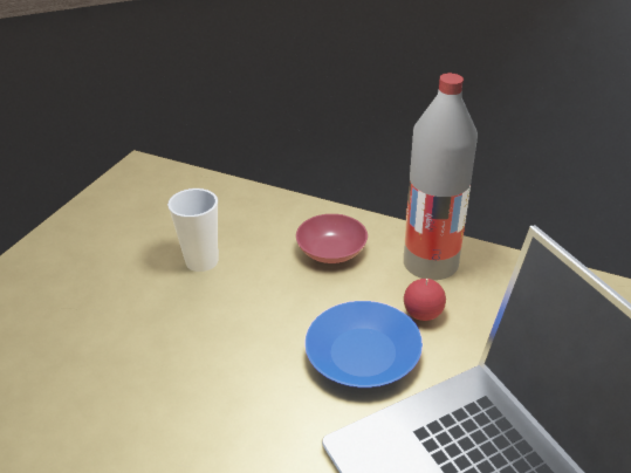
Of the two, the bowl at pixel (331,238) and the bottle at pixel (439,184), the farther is the bowl.
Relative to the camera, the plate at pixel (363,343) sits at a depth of 97.4 centimetres.
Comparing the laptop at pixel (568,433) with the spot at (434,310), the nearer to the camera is the laptop at pixel (568,433).
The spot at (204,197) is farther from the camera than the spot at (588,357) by 32.5 centimetres.
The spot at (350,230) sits 115.2 centimetres from the camera.
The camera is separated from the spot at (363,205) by 267.4 centimetres.
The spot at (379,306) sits 100.4 centimetres from the camera.
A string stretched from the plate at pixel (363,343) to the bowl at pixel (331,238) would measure 23.5 centimetres.
